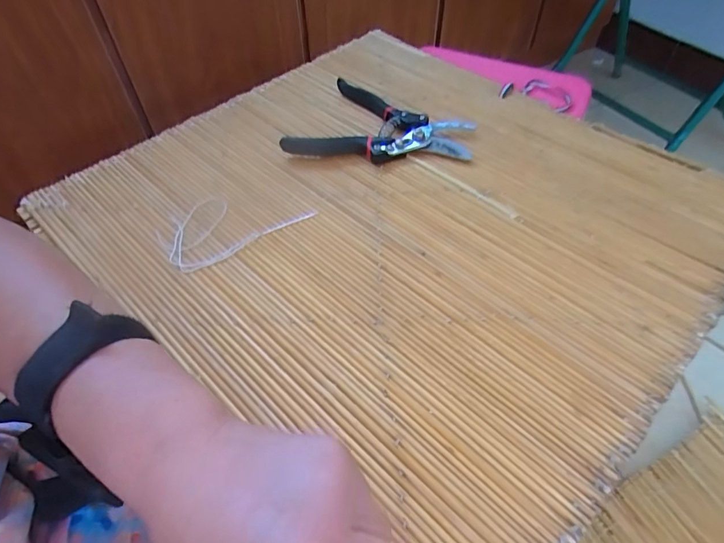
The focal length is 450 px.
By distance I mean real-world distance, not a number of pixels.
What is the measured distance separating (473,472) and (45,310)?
0.858ft

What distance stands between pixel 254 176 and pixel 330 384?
0.800 ft

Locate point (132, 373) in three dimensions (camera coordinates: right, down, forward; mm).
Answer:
(-113, 50, 225)

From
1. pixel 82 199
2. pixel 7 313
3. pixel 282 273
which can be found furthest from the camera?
pixel 82 199

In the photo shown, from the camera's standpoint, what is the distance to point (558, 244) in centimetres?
39.5

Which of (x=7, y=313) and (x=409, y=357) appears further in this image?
(x=409, y=357)

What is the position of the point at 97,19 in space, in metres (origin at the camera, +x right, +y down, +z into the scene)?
(-0.425, -0.405, 0.736)

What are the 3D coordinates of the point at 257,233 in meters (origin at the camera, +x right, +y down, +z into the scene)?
(-0.095, -0.035, 0.412)

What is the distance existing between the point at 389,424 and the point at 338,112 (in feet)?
1.207

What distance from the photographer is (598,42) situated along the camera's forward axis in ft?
5.007

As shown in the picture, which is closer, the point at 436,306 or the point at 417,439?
the point at 417,439

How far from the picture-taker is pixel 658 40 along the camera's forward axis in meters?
1.305

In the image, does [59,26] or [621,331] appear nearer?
[621,331]

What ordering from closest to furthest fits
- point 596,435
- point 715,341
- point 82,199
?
1. point 596,435
2. point 82,199
3. point 715,341

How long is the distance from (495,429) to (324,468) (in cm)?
14.1

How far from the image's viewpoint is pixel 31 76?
0.746 metres

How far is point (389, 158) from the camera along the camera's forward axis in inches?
18.36

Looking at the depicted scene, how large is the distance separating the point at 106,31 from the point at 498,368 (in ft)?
2.681

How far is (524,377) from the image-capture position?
31.5cm

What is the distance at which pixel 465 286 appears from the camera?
14.60 inches

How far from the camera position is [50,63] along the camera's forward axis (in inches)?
29.32

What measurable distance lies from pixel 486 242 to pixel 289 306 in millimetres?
182

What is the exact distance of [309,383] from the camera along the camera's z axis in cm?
31.7
